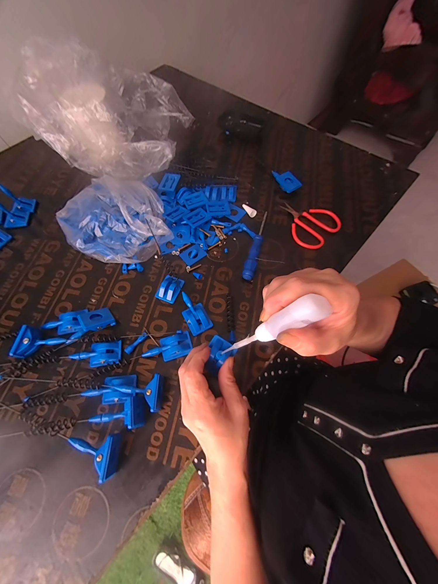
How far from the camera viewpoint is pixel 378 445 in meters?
0.202

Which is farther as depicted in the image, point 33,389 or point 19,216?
point 19,216

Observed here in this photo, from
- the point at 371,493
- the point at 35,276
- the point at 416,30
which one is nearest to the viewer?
the point at 371,493

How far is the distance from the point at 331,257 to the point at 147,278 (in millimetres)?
320

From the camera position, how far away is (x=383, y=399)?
0.229 metres

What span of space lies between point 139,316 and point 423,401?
352mm

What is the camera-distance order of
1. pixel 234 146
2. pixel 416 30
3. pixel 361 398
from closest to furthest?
pixel 361 398 → pixel 234 146 → pixel 416 30

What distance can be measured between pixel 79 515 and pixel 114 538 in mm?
47

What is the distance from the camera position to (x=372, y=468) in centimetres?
19.3

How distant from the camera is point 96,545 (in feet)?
0.808

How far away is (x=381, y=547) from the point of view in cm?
15.6

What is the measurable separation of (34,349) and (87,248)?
17.7 cm

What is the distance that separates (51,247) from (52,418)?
11.68 inches

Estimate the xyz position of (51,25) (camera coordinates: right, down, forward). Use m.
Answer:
(-0.378, -0.603, 0.517)

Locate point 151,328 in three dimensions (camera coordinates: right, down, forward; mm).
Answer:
(-104, 57, 353)

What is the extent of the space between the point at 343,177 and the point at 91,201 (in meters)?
0.491

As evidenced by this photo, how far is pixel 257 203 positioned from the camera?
45.2cm

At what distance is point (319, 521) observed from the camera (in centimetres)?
19.3

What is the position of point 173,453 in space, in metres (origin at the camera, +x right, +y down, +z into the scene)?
(-0.057, 0.201, 0.284)

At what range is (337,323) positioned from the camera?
0.193 m

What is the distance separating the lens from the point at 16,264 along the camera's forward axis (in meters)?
0.414

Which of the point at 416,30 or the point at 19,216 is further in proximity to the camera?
the point at 416,30

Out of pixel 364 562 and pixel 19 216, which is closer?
pixel 364 562
